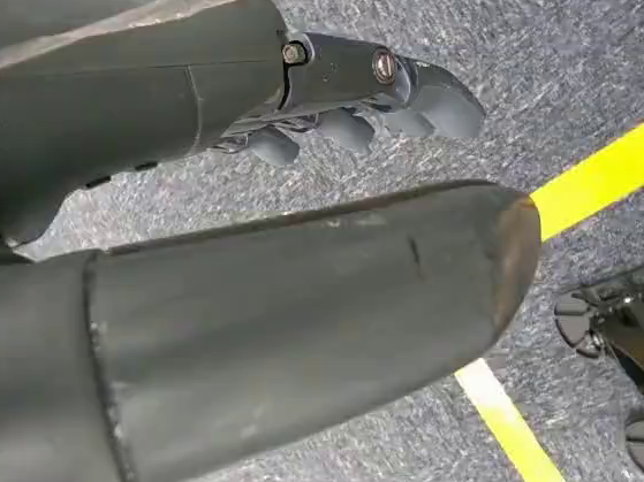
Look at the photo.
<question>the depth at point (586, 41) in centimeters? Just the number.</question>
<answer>49.3</answer>
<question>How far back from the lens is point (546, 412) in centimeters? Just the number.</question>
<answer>64.5</answer>
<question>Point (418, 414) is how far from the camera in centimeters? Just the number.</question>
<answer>77.2</answer>
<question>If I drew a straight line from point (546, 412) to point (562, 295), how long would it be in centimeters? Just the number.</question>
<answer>17.8</answer>
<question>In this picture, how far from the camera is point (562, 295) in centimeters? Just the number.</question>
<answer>58.5</answer>
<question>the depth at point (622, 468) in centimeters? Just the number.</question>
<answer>60.8</answer>
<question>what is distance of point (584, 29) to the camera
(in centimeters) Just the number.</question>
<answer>49.1</answer>
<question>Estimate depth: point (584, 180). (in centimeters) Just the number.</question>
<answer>53.3</answer>
